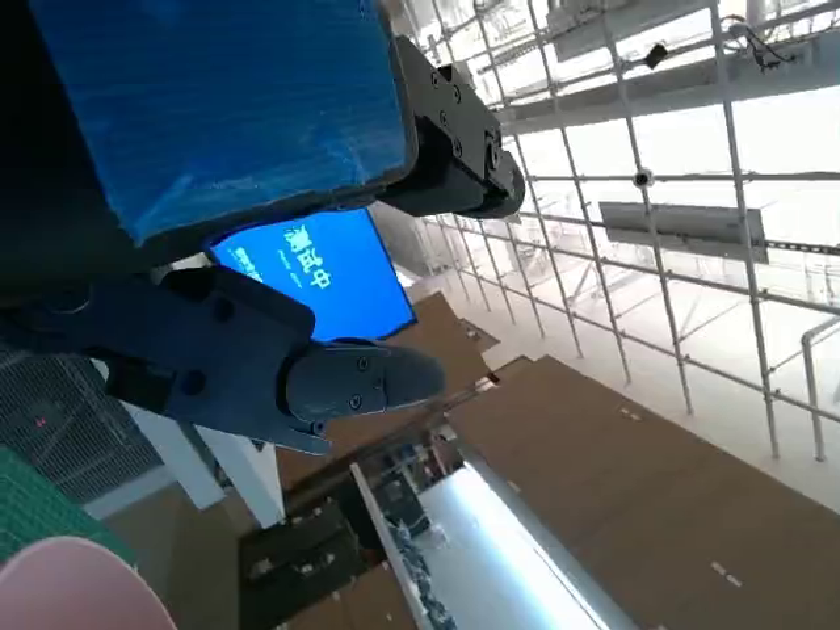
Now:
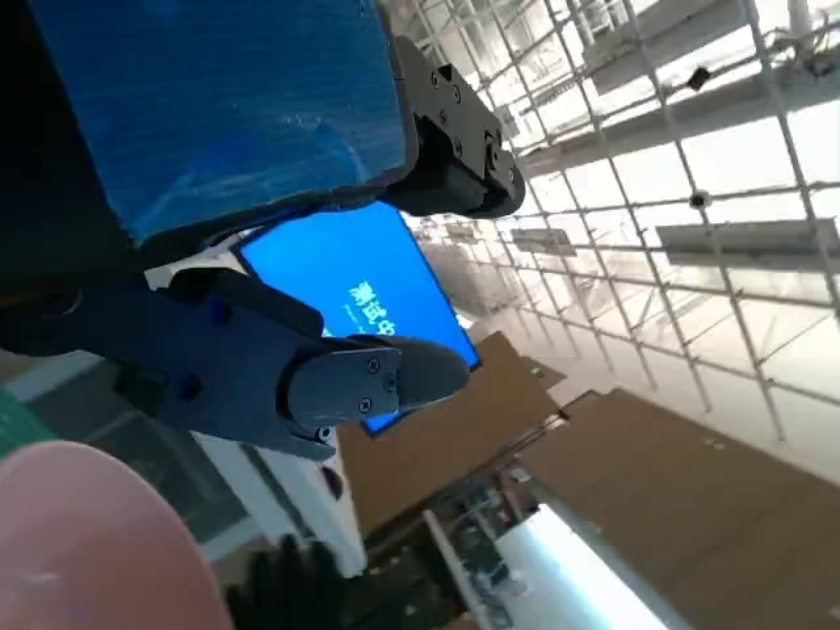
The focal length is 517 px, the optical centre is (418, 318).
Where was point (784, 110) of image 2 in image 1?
[730, 99]
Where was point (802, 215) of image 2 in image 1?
[733, 204]
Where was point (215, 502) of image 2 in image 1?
[128, 447]
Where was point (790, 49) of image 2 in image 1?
[744, 37]
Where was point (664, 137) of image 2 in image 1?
[617, 112]
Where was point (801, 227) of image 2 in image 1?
[731, 215]
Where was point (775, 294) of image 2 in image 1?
[700, 277]
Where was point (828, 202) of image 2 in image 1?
[758, 193]
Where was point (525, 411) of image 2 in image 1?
[458, 372]
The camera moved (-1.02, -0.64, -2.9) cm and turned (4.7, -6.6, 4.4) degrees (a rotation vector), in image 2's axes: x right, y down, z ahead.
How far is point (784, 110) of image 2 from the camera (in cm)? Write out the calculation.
In image 1: (730, 99)
Lens distortion: small
Without the rotation = (730, 99) rotated by (-4.7, 6.6, -4.4) degrees = (787, 106)
Parallax in y = 106 − 110 = -4 px, too small to triangulate
Depth ≈ 211.0 cm
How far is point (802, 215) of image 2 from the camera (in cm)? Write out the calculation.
In image 1: (733, 204)
Lens distortion: small
Without the rotation = (733, 204) rotated by (-4.7, 6.6, -4.4) degrees = (806, 213)
Parallax in x = 806 − 802 = 4 px, too small to triangulate
Depth ≈ 236.2 cm
